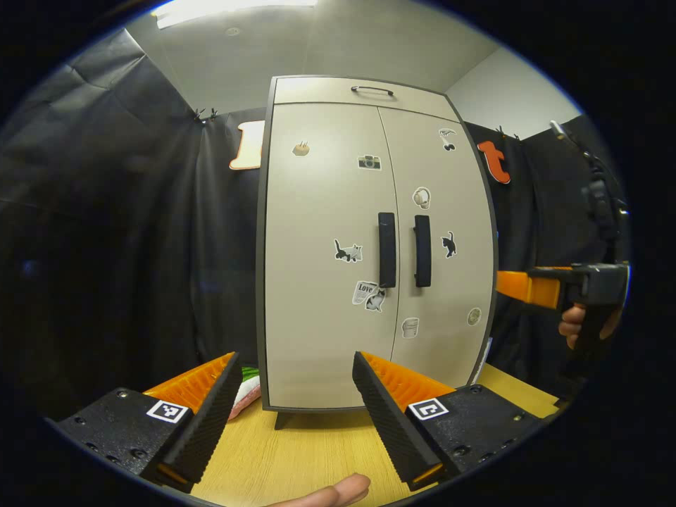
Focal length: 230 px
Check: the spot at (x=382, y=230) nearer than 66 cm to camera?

yes

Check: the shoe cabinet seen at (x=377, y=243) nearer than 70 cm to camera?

yes

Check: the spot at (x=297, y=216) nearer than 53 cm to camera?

yes

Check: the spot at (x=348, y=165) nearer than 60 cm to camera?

yes

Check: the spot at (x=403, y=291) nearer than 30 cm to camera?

no

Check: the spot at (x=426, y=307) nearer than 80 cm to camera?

yes

